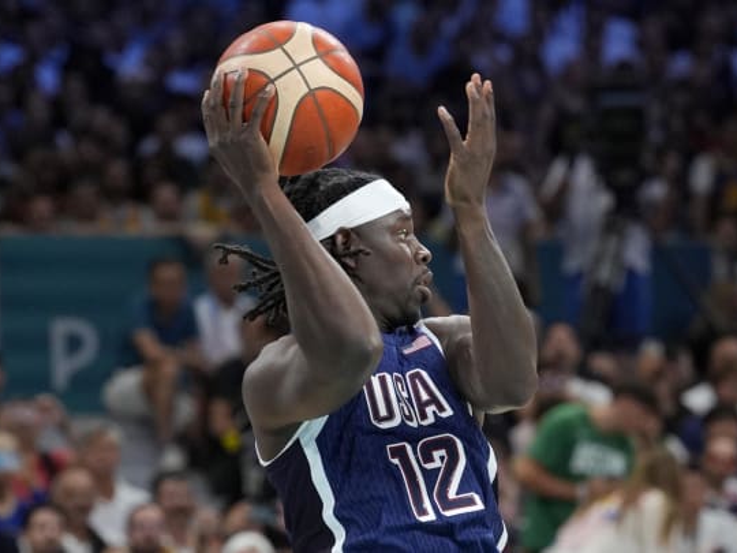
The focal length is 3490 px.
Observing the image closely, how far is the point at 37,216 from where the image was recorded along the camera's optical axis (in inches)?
923

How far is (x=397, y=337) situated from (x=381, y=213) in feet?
1.12

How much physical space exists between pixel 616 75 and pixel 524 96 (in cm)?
483

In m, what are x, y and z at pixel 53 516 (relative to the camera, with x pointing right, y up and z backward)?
(-1.49, -1.14, -16.62)

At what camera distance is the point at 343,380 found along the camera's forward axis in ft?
25.4

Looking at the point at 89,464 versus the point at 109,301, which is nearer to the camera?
the point at 89,464

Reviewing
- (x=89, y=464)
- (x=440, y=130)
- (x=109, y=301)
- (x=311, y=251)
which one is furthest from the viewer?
(x=440, y=130)

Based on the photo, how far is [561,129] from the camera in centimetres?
2762

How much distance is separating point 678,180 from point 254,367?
804 inches

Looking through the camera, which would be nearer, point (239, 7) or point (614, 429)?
point (614, 429)

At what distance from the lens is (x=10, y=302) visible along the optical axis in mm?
22455

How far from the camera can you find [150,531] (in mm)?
16516

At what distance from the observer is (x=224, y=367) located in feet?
68.7

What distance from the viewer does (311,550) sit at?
8.28 m

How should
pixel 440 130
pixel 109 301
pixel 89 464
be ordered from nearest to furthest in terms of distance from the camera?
pixel 89 464 < pixel 109 301 < pixel 440 130

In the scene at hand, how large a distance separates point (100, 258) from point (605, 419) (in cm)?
525

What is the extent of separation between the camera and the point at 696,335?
81.4 ft

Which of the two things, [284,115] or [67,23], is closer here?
[284,115]

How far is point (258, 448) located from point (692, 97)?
2268 cm

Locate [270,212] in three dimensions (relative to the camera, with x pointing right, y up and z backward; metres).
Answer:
(-0.21, 0.14, -7.61)

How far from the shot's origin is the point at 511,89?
30.3 meters

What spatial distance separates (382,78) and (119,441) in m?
11.1

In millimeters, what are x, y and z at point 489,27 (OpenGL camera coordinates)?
(1108, 2278, -32019)
